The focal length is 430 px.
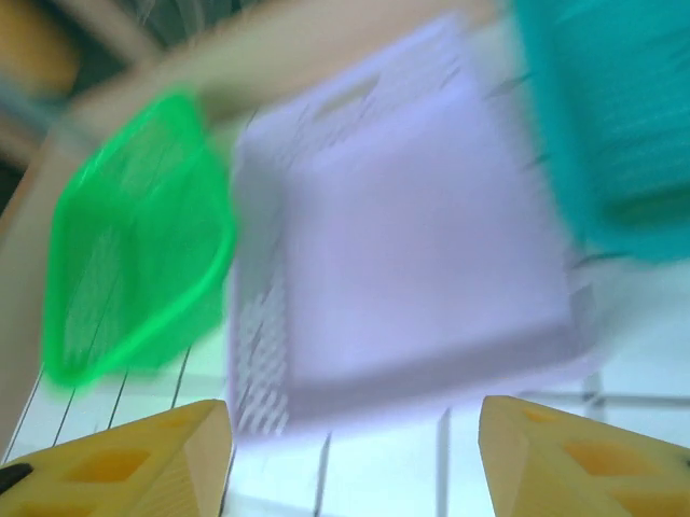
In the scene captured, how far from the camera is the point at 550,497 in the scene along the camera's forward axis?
63 mm

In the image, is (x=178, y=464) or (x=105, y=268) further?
(x=105, y=268)

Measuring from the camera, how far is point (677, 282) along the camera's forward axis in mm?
279

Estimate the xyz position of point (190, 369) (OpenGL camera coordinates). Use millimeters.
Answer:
(-170, -118, -468)

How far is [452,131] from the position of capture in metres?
0.426

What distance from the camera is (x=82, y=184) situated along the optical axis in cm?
61.3

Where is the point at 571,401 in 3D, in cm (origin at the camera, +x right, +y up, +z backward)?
(15.1, -9.2, -28.0)

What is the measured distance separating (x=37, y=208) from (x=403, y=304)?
0.675 metres

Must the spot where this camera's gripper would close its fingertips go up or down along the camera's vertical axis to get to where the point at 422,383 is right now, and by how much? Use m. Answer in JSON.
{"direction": "down", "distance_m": 0.061}

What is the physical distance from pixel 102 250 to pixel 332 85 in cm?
39.7

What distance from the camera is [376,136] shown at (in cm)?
47.7

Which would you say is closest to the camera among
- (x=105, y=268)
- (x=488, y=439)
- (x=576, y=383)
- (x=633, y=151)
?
(x=488, y=439)

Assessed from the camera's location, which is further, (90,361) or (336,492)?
(90,361)

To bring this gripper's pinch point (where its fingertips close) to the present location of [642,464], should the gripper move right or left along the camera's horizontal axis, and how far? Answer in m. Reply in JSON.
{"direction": "right", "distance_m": 0.043}

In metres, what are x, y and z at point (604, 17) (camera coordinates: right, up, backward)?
(0.243, 0.229, -0.394)

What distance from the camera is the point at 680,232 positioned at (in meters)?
0.197

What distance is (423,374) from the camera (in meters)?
0.338

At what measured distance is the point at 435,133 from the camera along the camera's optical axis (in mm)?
436

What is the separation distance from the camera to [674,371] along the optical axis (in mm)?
261

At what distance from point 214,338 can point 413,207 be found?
0.851 feet

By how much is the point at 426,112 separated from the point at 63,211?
50.2 cm

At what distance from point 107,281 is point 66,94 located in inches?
15.16

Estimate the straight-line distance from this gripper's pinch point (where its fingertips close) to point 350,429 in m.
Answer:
0.275

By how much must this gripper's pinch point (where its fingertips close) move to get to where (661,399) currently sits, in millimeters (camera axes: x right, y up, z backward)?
(192, -49, -165)

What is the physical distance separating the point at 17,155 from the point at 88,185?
0.646ft

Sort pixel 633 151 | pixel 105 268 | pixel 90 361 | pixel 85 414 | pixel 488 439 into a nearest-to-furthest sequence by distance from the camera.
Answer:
pixel 488 439 < pixel 633 151 < pixel 90 361 < pixel 85 414 < pixel 105 268

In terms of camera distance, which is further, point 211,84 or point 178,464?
point 211,84
